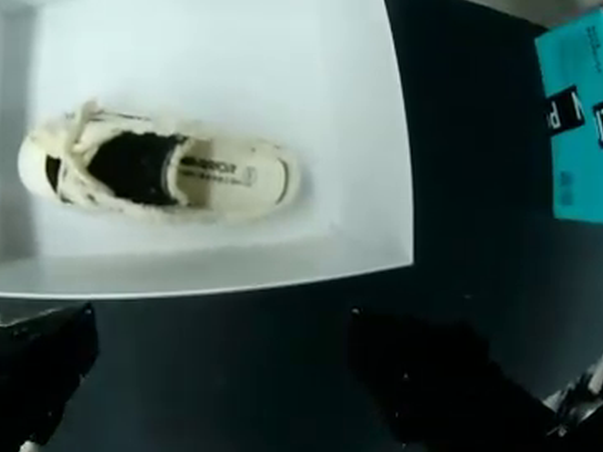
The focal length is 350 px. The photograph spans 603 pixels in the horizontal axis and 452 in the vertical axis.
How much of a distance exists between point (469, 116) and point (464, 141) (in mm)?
34

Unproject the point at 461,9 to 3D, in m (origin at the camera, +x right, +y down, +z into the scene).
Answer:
(0.243, -0.283, 0.384)

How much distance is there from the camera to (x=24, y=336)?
62mm

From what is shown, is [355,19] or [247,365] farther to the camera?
[247,365]

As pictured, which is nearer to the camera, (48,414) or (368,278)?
(48,414)

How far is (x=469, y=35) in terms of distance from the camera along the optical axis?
1.277 feet

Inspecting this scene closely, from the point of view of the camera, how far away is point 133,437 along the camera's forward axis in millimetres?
343

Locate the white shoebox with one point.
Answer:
[163, 262]

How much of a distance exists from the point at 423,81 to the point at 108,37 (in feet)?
1.171

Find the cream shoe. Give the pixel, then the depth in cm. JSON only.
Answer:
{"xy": [163, 171], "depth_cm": 26.0}

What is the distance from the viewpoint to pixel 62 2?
258mm

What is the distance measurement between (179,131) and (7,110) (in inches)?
8.38

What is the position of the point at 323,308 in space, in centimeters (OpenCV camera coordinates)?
(2.6, 8.9, 37.4)

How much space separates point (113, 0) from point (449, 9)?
423 millimetres

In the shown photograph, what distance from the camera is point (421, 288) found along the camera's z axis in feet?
1.320

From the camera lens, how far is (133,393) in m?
0.336

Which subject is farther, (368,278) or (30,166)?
(368,278)

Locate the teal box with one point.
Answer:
(592, 121)

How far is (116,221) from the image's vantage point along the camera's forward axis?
0.309 metres

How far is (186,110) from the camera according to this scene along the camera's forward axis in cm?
31.2
